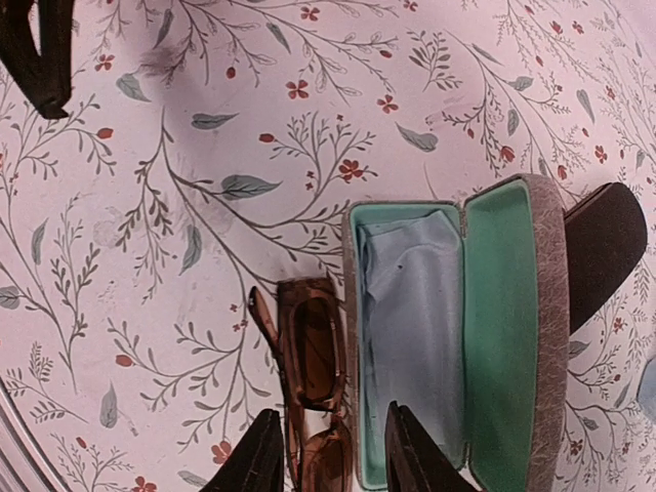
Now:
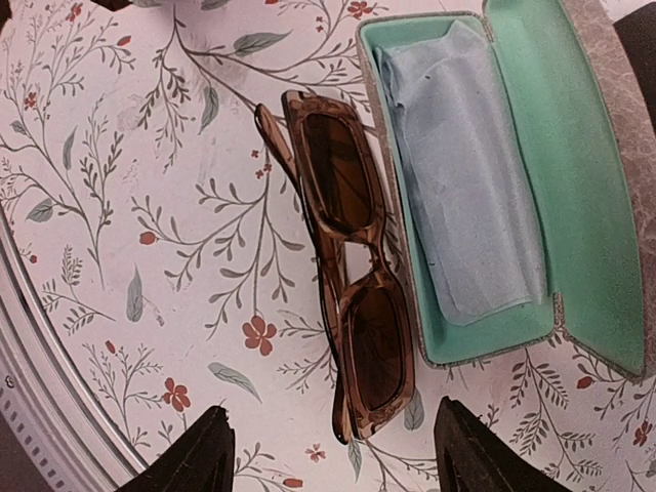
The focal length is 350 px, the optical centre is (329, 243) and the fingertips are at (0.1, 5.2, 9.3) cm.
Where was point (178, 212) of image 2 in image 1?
[156, 345]
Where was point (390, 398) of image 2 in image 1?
out of view
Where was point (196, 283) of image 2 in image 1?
[170, 408]
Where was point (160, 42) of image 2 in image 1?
[144, 152]
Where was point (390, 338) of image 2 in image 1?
[333, 465]
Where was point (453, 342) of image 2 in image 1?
[382, 472]
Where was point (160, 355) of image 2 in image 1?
[132, 458]
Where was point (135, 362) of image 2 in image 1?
[107, 459]
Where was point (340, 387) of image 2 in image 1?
out of view
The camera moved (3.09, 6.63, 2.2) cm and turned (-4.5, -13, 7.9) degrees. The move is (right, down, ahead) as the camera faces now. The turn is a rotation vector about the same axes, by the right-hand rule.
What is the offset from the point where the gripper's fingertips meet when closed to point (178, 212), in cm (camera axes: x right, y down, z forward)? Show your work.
Same point in image 1: (156, 345)
Lens distortion: too large to triangulate
Depth by eye ≈ 16.6 cm
Right of the camera ≈ -7.6 cm
Down from the camera ≈ -1.6 cm
From the fingertips = (right, down, depth) - fingertips = (-7.6, -1.6, 16.6) - (0.1, 5.2, 9.3) = (-7.7, -6.8, 7.3) cm
Would closing now pinch that exact spot? no
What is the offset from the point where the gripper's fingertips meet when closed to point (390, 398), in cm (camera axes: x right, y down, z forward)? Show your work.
Same point in image 1: out of view, so can't triangulate
Depth by eye ≈ 13.9 cm
Right of the camera ≈ 2.6 cm
Down from the camera ≈ 6.6 cm
From the fingertips = (right, down, depth) - fingertips = (2.6, 6.6, 13.9) - (0.1, 5.2, 9.3) = (2.5, 1.4, 4.6) cm
Would closing now pinch that exact spot? no
